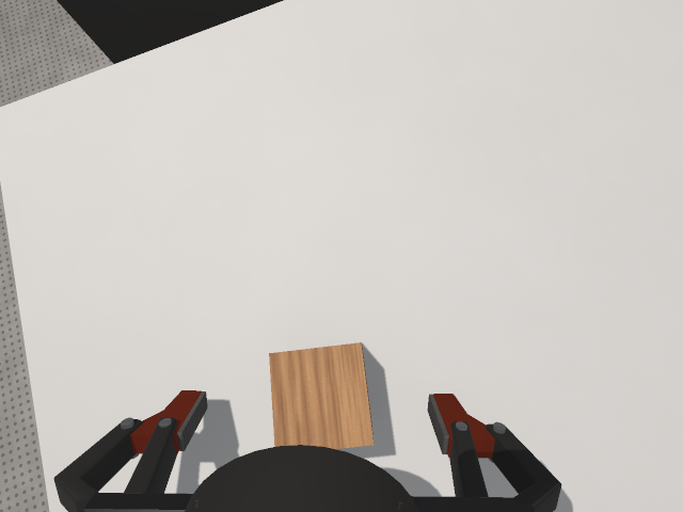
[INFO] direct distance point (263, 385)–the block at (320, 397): 5.2 cm.
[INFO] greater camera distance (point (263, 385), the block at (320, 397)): Point (263, 385).
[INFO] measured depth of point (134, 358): 18.5 cm.
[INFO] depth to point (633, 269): 18.0 cm.
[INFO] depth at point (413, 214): 19.5 cm.
